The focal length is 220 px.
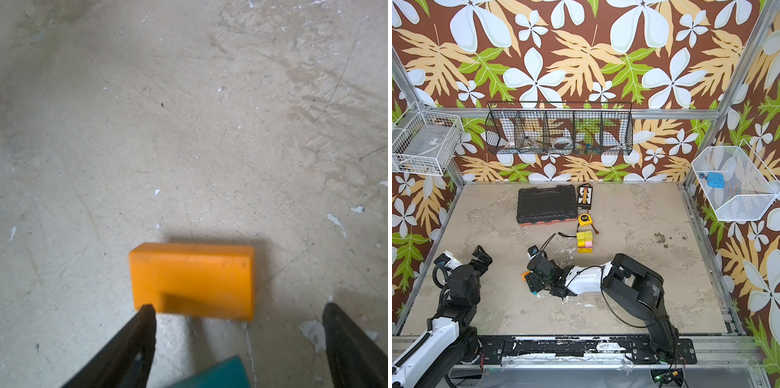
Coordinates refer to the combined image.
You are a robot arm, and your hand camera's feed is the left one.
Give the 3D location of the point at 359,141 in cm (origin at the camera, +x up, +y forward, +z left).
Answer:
(2.7, 10.6, -9.2)

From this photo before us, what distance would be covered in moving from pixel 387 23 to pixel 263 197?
135 mm

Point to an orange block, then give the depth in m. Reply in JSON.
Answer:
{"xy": [193, 280], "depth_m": 0.100}

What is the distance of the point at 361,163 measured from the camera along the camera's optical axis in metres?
0.103

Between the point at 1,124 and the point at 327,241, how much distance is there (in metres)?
0.258

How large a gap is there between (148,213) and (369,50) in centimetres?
16.8

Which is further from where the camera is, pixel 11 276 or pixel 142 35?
pixel 142 35

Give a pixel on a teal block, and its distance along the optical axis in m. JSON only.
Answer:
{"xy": [214, 373], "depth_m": 0.096}

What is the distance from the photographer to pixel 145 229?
0.139 metres

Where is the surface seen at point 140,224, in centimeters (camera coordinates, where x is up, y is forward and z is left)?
(-1.7, 14.1, 3.1)

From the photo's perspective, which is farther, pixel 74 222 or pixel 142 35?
pixel 142 35

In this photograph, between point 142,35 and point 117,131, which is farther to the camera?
point 142,35

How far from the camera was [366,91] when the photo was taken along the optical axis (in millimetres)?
112

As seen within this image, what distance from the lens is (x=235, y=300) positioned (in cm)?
9.4

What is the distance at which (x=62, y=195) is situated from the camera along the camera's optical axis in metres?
0.169

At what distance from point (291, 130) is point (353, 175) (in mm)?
43

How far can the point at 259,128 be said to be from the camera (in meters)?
0.130

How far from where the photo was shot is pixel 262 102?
13.4 cm

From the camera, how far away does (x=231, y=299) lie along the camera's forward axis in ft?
0.310
